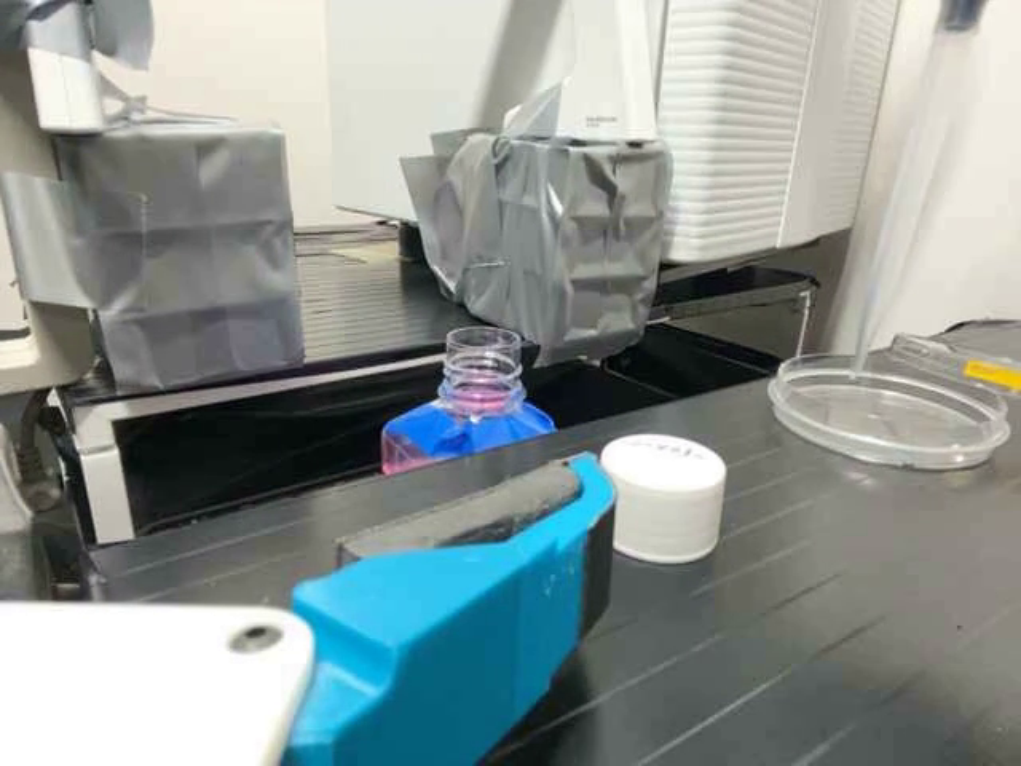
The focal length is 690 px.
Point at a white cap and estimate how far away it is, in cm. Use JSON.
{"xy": [662, 500], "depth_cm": 20.7}
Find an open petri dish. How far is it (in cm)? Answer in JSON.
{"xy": [889, 409], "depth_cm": 34.0}
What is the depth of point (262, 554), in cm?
21.7
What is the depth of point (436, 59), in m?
0.545
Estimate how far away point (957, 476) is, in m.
0.280
